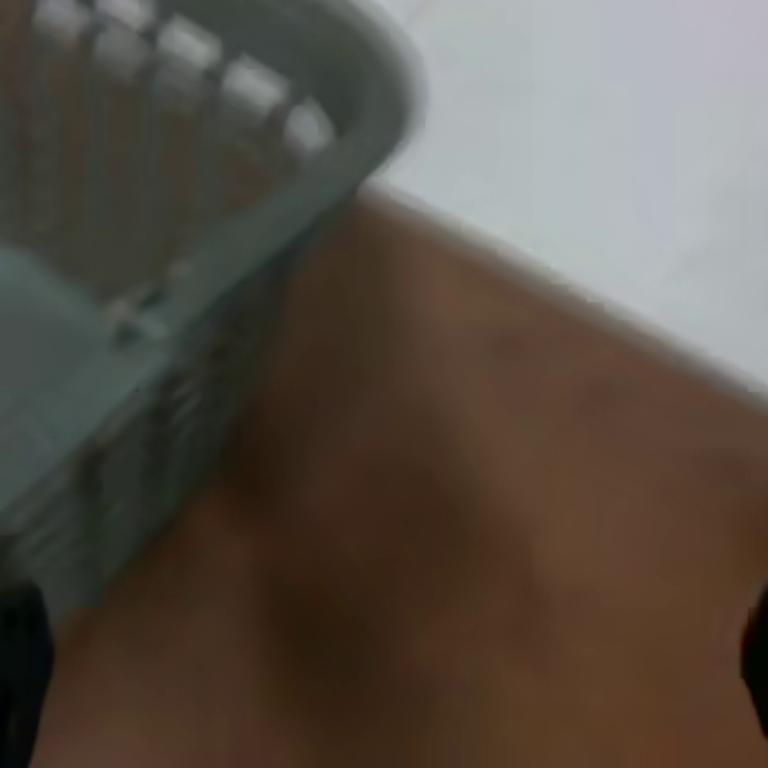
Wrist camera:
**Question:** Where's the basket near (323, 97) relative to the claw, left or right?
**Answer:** The basket near (323, 97) is positioned to the gripper's left.

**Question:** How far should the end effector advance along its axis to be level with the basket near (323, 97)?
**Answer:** The remaining forward travel before the fingers are even with the basket near (323, 97) is 23.0cm.

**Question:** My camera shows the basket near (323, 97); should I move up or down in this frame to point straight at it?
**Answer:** Aiming the end effector at the basket near (323, 97) requires, in the camera image, a move up.

